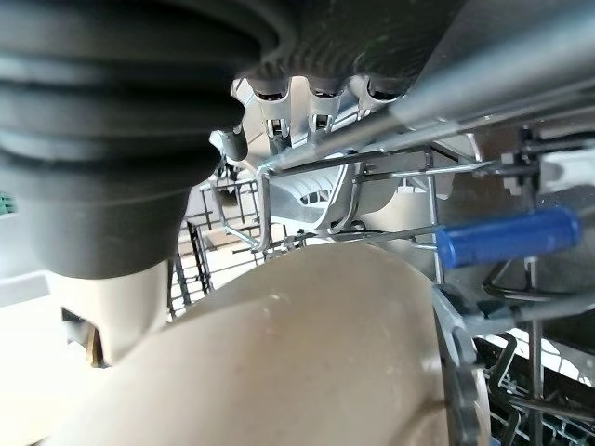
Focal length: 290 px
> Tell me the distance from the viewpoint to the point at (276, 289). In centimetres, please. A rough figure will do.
I'd say 10cm.
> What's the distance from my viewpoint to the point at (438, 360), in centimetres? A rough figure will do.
Roughly 12cm from the viewpoint.
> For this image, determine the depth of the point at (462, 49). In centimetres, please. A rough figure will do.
Looks like 8cm.
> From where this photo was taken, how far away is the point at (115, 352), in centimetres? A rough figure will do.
Roughly 9cm.
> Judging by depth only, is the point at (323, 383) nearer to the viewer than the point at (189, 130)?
no
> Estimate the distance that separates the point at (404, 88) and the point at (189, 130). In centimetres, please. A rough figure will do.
Best guess: 7cm.
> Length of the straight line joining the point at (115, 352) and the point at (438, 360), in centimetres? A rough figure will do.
About 11cm apart.
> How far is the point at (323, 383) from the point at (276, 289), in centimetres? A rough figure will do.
It's about 3cm.
